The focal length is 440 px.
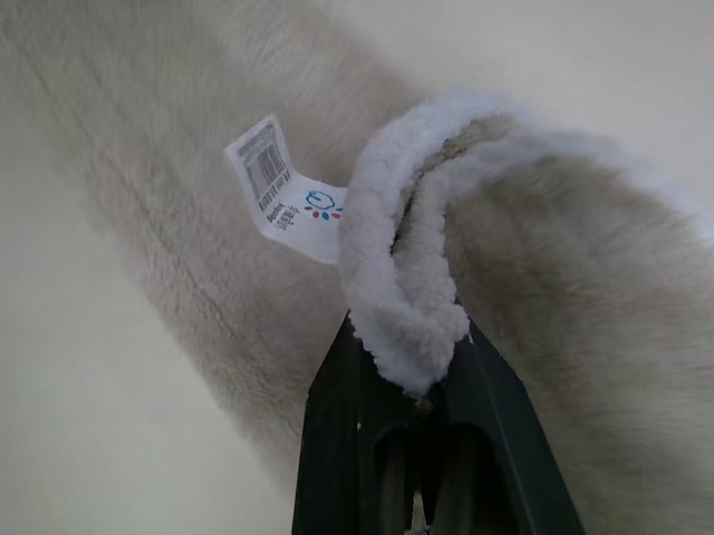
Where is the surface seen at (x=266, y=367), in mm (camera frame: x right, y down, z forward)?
(-19, 22, 99)

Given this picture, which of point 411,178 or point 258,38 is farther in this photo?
point 258,38

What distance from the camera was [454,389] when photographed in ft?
0.20

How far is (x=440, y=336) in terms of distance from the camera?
64 mm

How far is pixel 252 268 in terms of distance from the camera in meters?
0.10

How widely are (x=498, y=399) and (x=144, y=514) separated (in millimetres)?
94

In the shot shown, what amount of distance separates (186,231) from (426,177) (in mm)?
61

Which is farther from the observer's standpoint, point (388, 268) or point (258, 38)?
point (258, 38)

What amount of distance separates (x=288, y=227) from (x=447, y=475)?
0.07 metres

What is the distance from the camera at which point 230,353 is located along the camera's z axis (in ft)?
0.33

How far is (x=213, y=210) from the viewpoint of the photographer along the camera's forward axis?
112 mm

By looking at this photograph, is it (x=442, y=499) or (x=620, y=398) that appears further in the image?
(x=620, y=398)

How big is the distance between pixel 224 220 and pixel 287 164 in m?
0.02

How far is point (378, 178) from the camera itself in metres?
0.07

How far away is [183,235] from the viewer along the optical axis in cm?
10.8

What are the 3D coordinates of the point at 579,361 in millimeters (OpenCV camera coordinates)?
(45, 19, 87)

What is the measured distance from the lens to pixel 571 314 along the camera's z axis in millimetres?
89

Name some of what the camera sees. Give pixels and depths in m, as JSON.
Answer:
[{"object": "small printed label", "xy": [280, 190], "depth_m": 0.113}]
